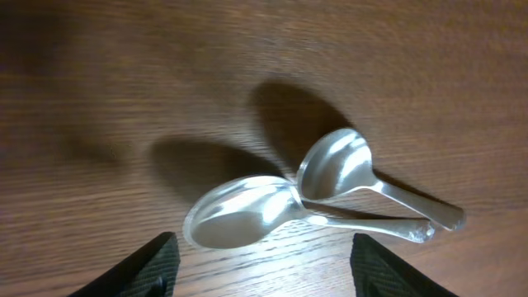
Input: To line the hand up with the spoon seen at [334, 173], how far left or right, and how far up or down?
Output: 38mm right / 1mm up
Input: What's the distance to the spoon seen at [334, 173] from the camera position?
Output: 139mm
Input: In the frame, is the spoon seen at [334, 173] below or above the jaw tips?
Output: above
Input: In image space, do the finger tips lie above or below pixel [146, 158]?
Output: below
